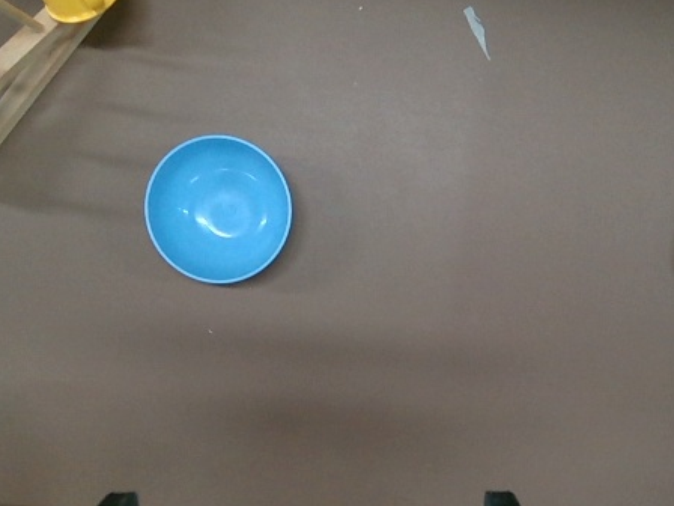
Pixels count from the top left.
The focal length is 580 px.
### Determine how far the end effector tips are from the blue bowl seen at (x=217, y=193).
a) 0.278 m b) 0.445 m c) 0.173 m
b

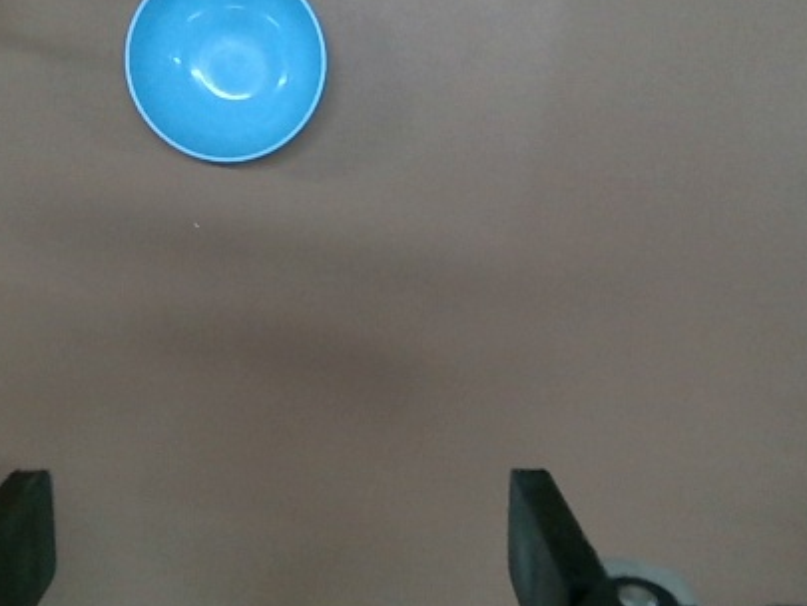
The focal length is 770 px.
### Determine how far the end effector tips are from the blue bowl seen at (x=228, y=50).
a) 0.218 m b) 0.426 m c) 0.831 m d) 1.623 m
b

